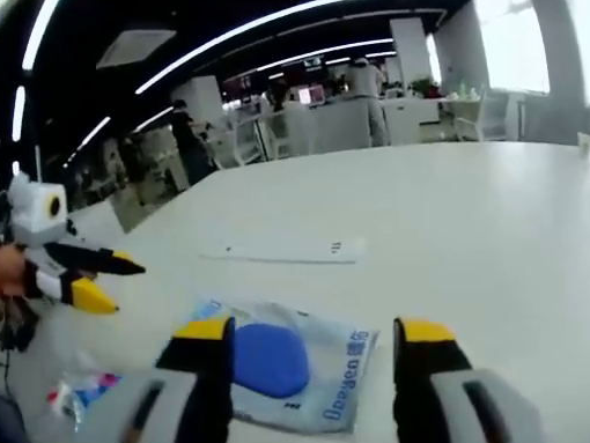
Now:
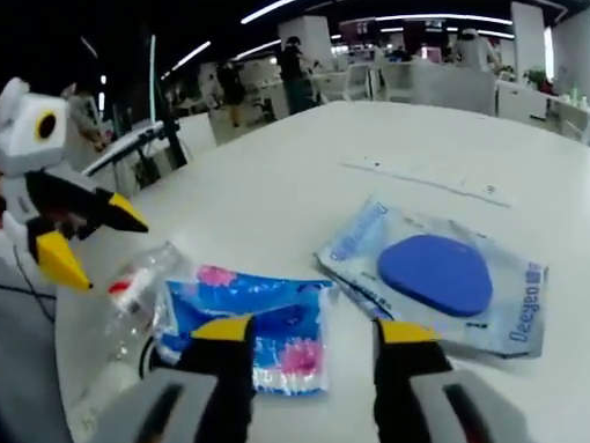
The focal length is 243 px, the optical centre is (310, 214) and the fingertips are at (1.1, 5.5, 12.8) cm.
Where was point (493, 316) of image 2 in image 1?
[307, 396]
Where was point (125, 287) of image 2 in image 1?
[55, 396]
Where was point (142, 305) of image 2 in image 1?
[70, 409]
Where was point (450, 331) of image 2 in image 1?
[270, 412]
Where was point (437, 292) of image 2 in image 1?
[258, 378]
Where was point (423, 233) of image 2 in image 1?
[249, 322]
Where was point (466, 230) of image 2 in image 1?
[288, 311]
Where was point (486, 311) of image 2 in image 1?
[301, 392]
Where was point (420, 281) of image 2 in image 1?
[242, 371]
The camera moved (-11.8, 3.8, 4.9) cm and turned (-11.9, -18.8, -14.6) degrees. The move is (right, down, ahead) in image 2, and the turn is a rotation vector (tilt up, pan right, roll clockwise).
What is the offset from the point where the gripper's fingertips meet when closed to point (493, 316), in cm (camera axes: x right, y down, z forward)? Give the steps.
In image 1: (307, 396)
Lens distortion: too large to triangulate
Estimated depth ≈ 13.5 cm
Right of the camera ≈ 14.1 cm
Down from the camera ≈ 7.9 cm
From the fingertips = (right, down, depth) - fingertips = (14.1, 7.9, 13.5) - (1.1, 5.5, 12.8) = (13.0, 2.4, 0.7) cm
Would closing now pinch that exact spot? no
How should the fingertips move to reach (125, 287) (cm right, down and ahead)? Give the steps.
In image 1: (55, 396)
Lens distortion: too large to triangulate
Estimated depth ≈ 17.4 cm
Right of the camera ≈ -17.6 cm
Down from the camera ≈ 7.0 cm
From the fingertips = (right, down, depth) - fingertips = (-17.6, 7.0, 17.4) - (1.1, 5.5, 12.8) = (-18.7, 1.5, 4.6) cm
Would closing now pinch that exact spot? no
